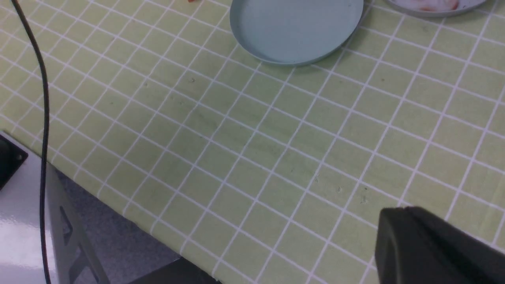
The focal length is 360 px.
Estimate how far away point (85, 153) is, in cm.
51.1
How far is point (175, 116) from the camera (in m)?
0.502
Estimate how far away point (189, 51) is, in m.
0.539
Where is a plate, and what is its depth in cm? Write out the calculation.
Location: (290, 32)
Edges: (232, 32), (352, 32)
Size in pixels = 352 - 232 = 120 px
Actual size ~ 16.7 cm
Depth = focal length * actual size / size in pixels = 360 * 16.7 / 120 = 50.1 cm
